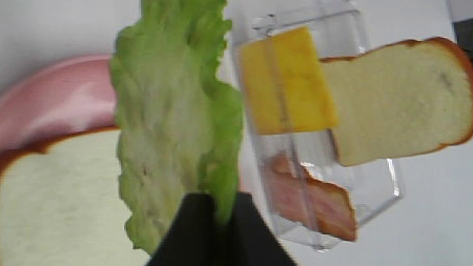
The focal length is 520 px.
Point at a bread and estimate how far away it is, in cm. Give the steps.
Position in the image: (406, 95)
Edge pixels: (393, 44), (413, 155)
Size in pixels = sqrt((413 - 393)^2 + (155 - 44)^2) = 113 px
Physical size: about 9.9 cm
Distance from the camera = focal length * physical size / size in pixels = 520 * 9.9 / 113 = 45.6 cm
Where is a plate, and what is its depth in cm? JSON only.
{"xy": [66, 98], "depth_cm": 33.8}
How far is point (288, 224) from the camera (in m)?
0.44
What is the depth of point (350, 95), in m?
0.48
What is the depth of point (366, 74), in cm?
47.1
